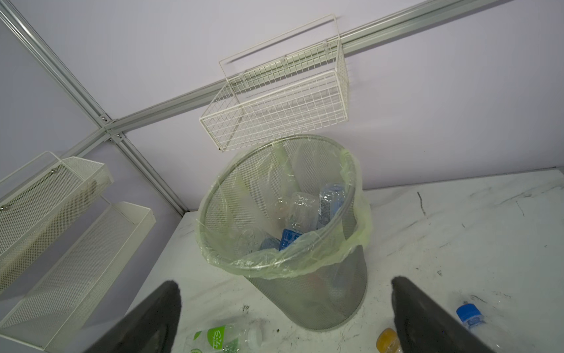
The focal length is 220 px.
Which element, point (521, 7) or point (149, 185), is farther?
point (149, 185)

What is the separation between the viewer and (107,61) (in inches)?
22.43

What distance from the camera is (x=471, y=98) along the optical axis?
1.473ft

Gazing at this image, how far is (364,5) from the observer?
1.247ft

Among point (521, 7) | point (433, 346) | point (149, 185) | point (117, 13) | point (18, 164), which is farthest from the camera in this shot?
point (149, 185)

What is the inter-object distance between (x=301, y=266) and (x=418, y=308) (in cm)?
19.9

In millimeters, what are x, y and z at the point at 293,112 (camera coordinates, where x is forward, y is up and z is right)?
(517, 143, 28)

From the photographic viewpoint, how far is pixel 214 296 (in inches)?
23.67

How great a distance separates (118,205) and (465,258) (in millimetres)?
887

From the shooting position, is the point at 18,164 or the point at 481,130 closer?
the point at 481,130

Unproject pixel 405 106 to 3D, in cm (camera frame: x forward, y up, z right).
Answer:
(48.8, 14.8, 27.6)

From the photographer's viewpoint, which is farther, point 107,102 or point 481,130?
point 107,102

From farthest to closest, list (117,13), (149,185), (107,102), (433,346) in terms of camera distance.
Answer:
(149,185)
(107,102)
(117,13)
(433,346)

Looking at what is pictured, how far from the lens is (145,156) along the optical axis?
789 millimetres

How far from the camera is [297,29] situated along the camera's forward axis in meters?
0.426

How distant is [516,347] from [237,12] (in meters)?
0.704

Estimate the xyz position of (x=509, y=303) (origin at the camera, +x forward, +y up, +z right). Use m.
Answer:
(0.376, -0.195, 0.374)

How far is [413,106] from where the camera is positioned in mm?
484

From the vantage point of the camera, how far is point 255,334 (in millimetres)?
495

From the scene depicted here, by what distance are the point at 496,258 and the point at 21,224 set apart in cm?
99.6

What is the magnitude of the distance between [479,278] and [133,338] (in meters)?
0.543

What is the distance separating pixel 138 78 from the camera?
58.3 cm

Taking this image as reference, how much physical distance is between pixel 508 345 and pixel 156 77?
2.791ft
